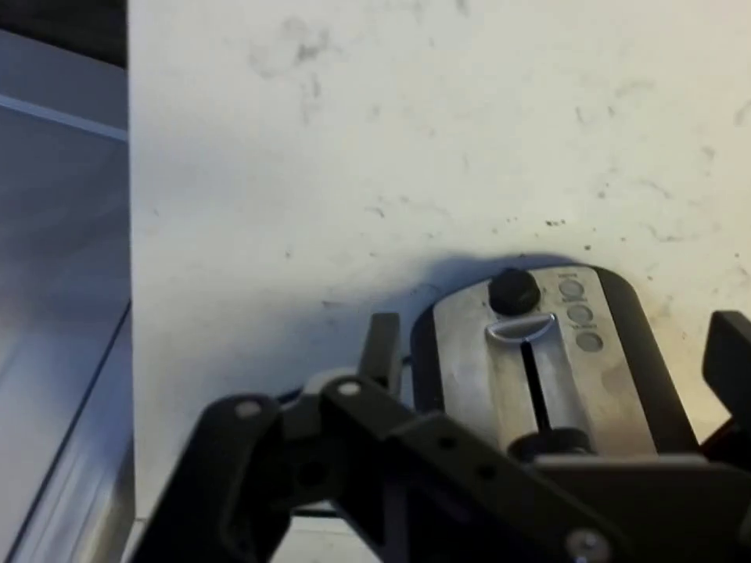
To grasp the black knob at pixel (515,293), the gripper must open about 3 cm.
